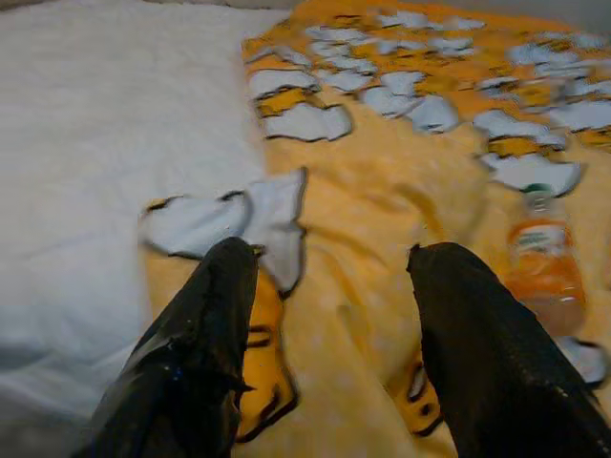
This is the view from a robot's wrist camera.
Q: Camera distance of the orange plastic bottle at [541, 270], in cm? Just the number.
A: 30
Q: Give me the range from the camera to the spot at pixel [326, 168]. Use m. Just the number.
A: 0.39
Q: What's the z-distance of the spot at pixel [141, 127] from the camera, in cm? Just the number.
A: 54
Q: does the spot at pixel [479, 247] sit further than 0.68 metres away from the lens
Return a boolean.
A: False
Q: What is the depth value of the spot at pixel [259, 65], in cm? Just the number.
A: 66
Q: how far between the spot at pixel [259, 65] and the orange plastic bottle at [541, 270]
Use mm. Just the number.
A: 536
